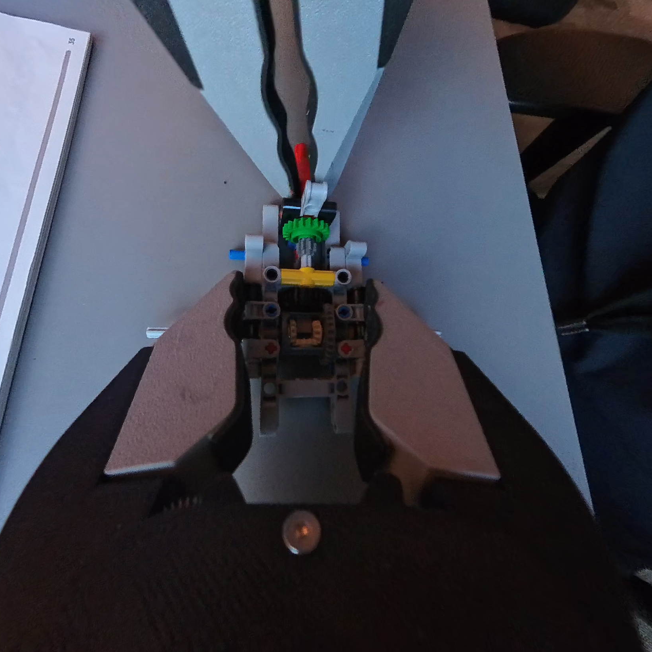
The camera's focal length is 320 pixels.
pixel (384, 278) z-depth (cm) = 18
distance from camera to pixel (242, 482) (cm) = 14
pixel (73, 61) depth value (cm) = 15
